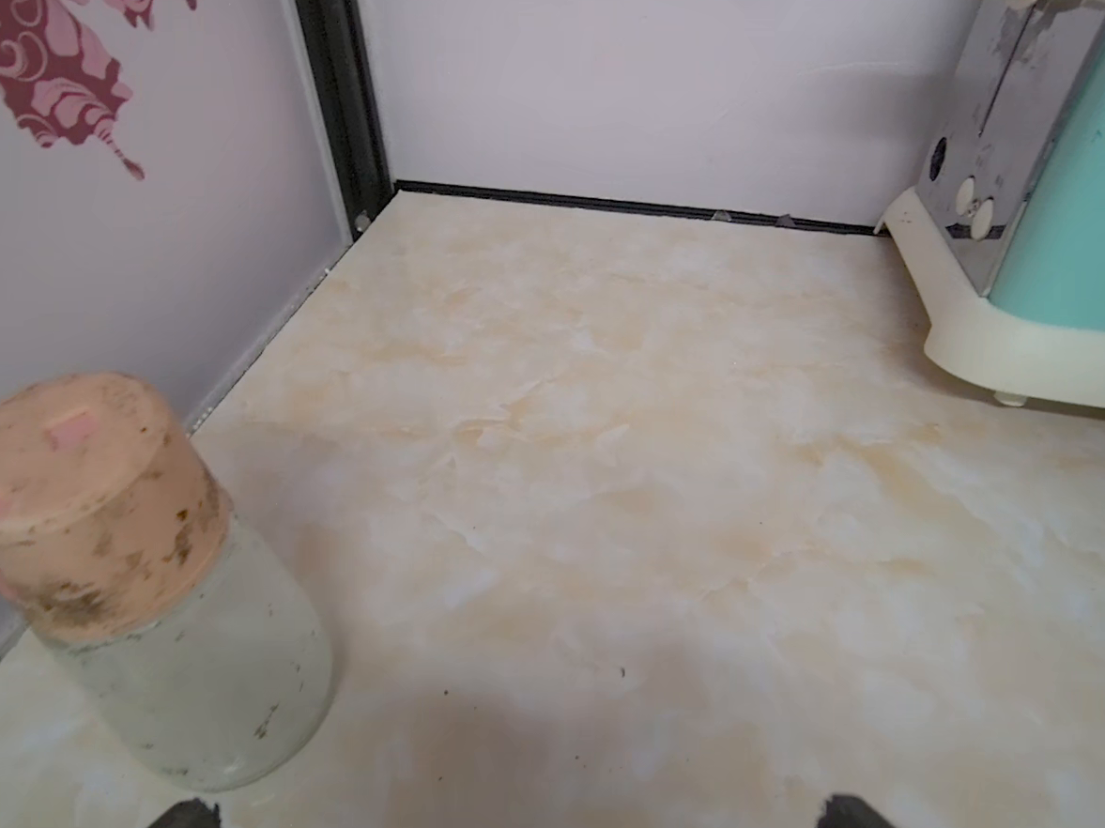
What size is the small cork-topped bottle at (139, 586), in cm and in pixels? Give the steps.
Real size ≈ 11.2 cm
Opposite edges: (3, 401), (275, 769)
Size in pixels = √((275 − 3)² + (769 − 401)²) = 458 px
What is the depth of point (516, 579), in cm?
22.3
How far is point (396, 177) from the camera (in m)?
0.47
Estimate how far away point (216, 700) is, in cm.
16.0
